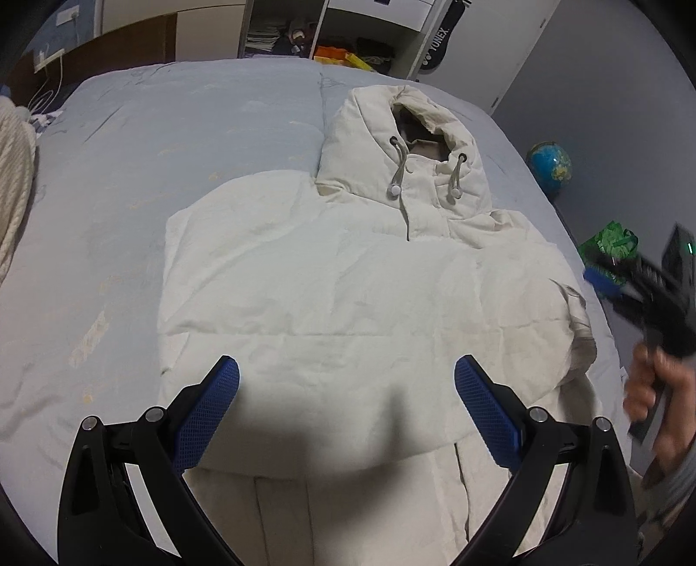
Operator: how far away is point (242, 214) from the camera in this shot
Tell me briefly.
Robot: The camera is separated from point (242, 214) by 24.6 centimeters.
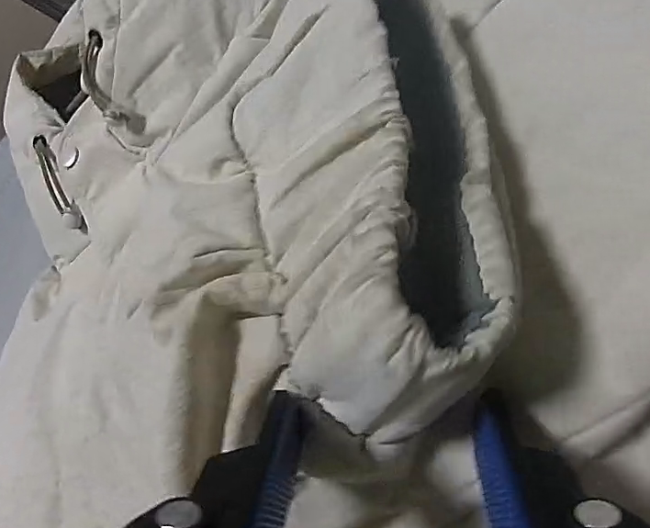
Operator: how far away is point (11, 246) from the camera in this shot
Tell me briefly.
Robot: The camera is separated from point (11, 246) by 69.2 centimeters.
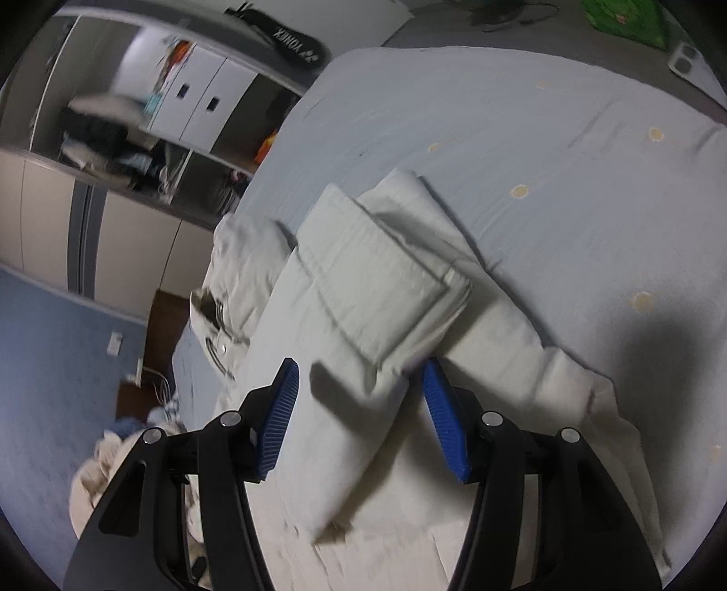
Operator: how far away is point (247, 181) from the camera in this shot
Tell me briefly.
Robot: The camera is separated from point (247, 181) by 159.2 centimeters.
